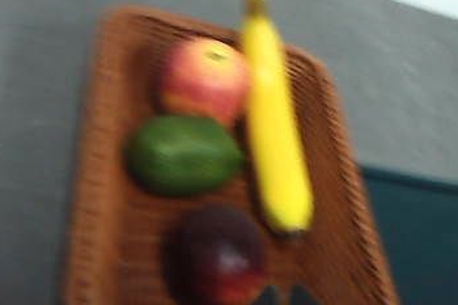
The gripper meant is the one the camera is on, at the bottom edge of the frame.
- Straight-line distance, gripper fingertips to the green fruit near 179,156?
- Approximately 274 mm.
- Relative to the gripper, how far over to the left or right is the apple near 203,77?
- Left: 59 mm.
- Is the banana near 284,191 on the gripper's line, within 50 mm? (yes/no)
- No.
- Along the approach vector, what's the offset from the TCP to the apple near 203,77?
- Approximately 312 mm.
- How far forward along the approach axis does the banana sit relative to the gripper's fingertips?
- Approximately 277 mm.
